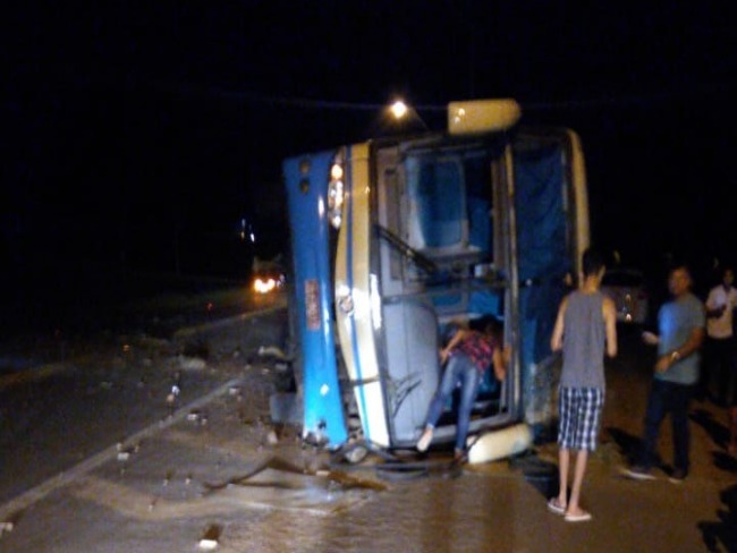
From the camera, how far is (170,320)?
21.5 metres

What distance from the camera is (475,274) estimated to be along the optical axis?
311 inches

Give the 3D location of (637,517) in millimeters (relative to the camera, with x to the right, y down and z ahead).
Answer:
(1831, 1639, 6215)

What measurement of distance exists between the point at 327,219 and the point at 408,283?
0.85 m

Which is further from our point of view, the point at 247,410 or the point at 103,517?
the point at 247,410

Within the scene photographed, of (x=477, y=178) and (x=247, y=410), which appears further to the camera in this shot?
(x=247, y=410)

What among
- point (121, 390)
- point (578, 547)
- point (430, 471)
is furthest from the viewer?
point (121, 390)

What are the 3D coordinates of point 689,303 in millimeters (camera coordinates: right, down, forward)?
(2399, 199, 6820)

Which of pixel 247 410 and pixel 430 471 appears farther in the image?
pixel 247 410

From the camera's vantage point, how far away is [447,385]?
288 inches

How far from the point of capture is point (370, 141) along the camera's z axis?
23.6 ft

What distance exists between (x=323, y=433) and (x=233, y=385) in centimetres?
443

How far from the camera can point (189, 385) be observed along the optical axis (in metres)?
12.3

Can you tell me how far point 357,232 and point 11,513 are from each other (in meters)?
3.41

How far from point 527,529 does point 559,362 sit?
215 centimetres

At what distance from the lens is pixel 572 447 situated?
6.22 m

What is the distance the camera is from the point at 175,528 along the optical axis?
638 cm

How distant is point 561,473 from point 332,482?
6.18 feet

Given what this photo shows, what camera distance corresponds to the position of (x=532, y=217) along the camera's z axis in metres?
8.10

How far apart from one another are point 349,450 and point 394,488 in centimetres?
72

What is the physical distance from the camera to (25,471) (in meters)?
8.21

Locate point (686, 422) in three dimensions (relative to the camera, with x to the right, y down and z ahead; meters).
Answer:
(2.37, 1.09, 6.81)

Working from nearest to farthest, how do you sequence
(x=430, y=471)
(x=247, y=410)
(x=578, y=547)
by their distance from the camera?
1. (x=578, y=547)
2. (x=430, y=471)
3. (x=247, y=410)
